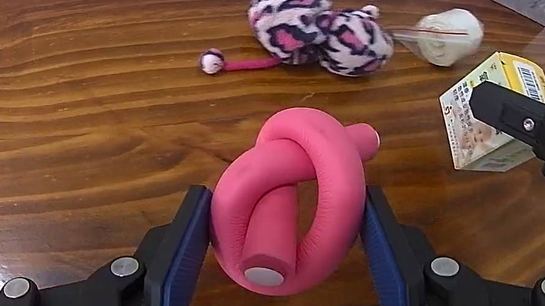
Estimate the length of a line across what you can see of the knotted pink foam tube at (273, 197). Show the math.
Actual span ~ 4.5 cm
Edges: (217, 185), (361, 218)
Span in pixels = sqrt((361 - 217)**2 + (218 - 185)**2) = 148 px
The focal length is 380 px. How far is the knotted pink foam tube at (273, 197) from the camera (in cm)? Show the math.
Distance = focal length * actual span / span in pixels = 380 * 4.5 / 148 = 11.6 cm
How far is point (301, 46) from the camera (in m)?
0.204
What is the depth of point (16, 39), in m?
0.191
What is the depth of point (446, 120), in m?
0.195
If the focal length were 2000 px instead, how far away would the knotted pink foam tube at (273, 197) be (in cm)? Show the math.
Distance = focal length * actual span / span in pixels = 2000 * 4.5 / 148 = 60.8 cm
